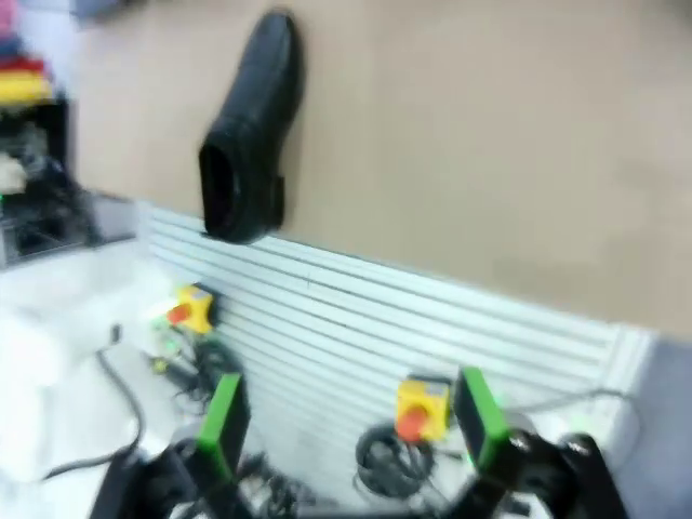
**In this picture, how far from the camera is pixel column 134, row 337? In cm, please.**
77.0

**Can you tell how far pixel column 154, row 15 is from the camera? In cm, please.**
50.8

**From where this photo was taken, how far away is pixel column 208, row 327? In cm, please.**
76.9

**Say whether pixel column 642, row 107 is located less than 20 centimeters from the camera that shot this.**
No.

